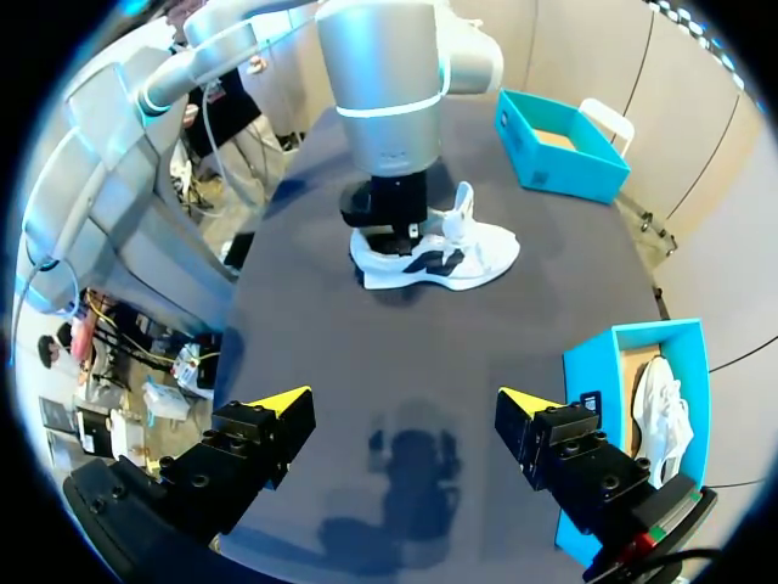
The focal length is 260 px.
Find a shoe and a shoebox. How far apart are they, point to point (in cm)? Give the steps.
Shoe: pixel (460, 254), depth ≈ 39.5 cm
Shoebox: pixel (557, 151), depth ≈ 42.6 cm
Gap in the image plane ≈ 36.0 cm
Depth gap = 42.6 − 39.5 = 3.1 cm
Total distance = √(gap in the image plane² + depth gap²) = √(36.0² + 3.1²) = 36.1 cm
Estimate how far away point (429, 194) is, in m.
0.540
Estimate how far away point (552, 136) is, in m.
0.660
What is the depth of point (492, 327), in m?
0.408
